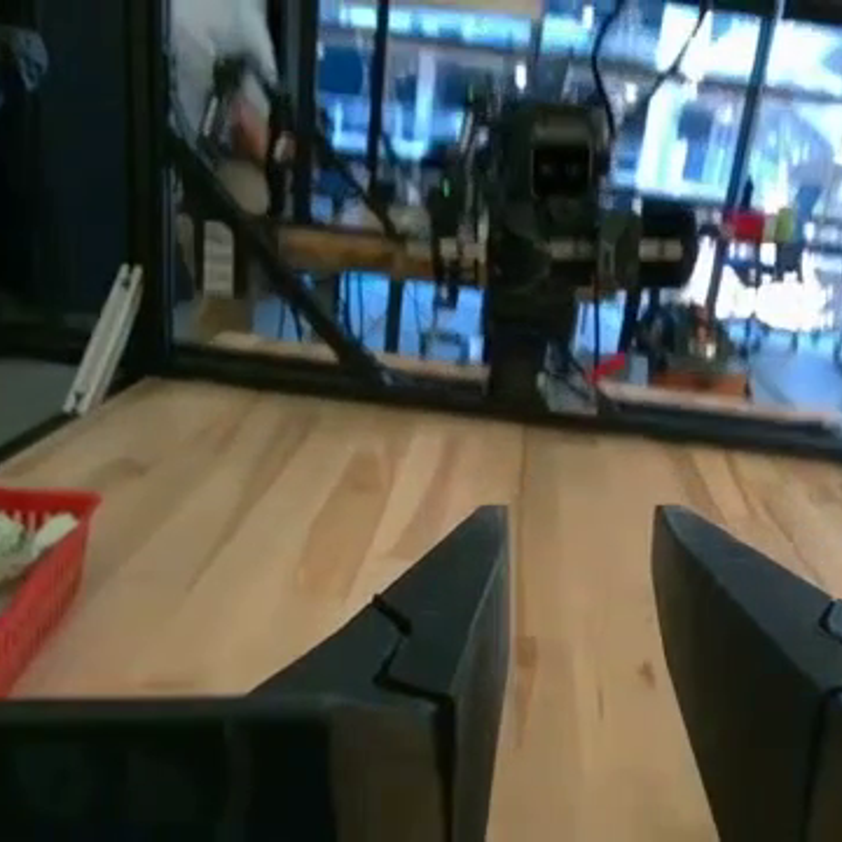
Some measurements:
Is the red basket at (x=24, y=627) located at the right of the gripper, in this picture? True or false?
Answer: False.
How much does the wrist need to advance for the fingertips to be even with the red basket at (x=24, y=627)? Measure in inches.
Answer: 7 in.
